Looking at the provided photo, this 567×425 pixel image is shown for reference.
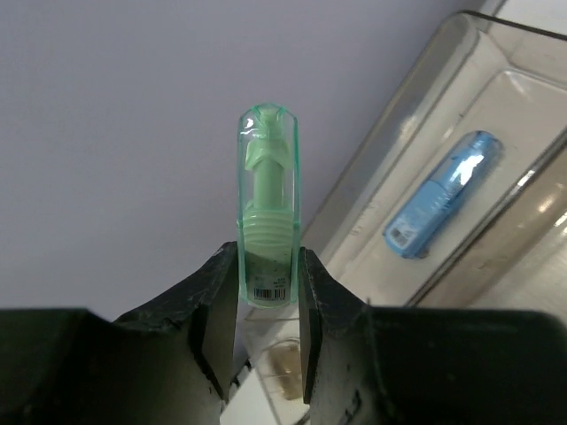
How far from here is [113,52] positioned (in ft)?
0.582

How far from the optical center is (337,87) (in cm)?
24.4

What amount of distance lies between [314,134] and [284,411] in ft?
0.609

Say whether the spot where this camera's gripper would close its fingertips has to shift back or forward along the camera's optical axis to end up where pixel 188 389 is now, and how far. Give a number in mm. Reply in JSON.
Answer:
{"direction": "back", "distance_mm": 79}

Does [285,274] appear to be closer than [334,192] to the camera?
Yes

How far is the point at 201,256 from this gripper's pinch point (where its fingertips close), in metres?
0.146

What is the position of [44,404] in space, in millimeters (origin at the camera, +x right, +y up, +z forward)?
(-23, -18, 33)

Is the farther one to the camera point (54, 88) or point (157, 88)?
point (157, 88)

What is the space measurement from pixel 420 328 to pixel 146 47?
19.9 cm

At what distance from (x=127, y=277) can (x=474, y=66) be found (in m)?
0.276

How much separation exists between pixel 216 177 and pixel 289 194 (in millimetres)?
119

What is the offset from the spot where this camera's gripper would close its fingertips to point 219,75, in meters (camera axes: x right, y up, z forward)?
(-0.032, 0.100, 0.057)

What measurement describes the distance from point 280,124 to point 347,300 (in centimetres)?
7.4

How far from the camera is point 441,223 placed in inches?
8.07

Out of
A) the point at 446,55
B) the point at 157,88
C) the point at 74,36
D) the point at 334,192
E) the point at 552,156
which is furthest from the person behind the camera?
the point at 334,192

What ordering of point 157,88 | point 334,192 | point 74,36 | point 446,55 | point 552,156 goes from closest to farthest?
point 552,156 < point 74,36 < point 157,88 < point 446,55 < point 334,192

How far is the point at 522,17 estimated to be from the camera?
0.641ft

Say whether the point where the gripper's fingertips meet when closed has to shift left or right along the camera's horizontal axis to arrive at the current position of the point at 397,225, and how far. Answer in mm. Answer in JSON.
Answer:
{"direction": "right", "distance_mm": 77}

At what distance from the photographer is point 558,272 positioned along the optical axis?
0.163m

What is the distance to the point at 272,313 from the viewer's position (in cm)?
26.5

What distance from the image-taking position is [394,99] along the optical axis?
0.851 ft

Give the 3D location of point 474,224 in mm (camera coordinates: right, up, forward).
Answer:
(107, -5, 194)

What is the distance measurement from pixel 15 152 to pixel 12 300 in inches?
4.40

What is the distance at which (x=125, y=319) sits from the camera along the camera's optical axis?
7.5cm

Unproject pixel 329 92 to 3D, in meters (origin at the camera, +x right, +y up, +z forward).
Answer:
(0.032, 0.087, 0.244)

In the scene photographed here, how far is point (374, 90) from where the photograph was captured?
25.7 centimetres

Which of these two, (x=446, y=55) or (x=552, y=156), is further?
(x=446, y=55)
